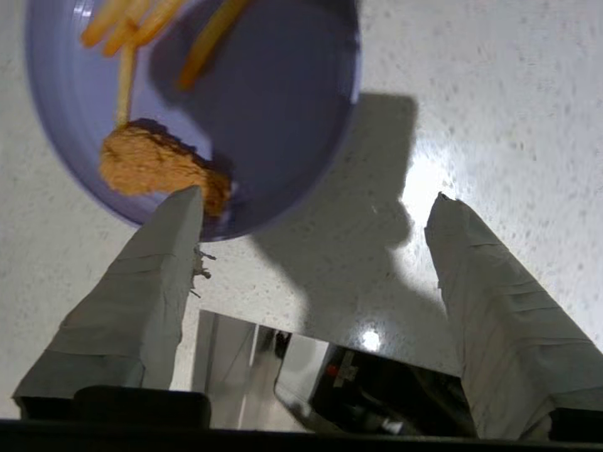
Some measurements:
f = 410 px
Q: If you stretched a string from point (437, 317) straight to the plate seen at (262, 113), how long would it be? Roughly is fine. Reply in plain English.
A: Somewhere around 17 centimetres.
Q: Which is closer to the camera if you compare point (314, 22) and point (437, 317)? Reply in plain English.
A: Point (314, 22), I think.
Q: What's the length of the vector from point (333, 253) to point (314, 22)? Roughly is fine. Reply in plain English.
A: It's about 14 centimetres.
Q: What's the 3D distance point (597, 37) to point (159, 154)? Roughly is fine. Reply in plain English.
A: About 24 centimetres, straight-line.
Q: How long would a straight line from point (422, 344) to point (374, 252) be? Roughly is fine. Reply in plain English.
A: Roughly 7 centimetres.
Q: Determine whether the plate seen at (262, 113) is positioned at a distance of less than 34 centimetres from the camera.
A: Yep
